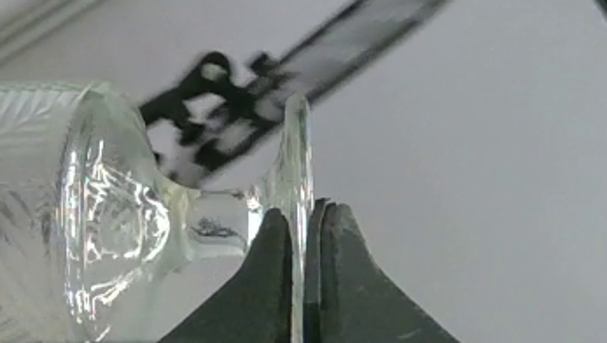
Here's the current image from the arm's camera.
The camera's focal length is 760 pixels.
pixel (485, 84) observed depth	87.2 cm
pixel (189, 6) range from camera	88.7 cm
camera range to pixel (492, 118)	87.5 cm
distance between pixel (462, 69) and pixel (189, 6)	32.9 cm
camera range to pixel (438, 41)	86.9 cm
camera-to-pixel (530, 135) distance	87.6 cm
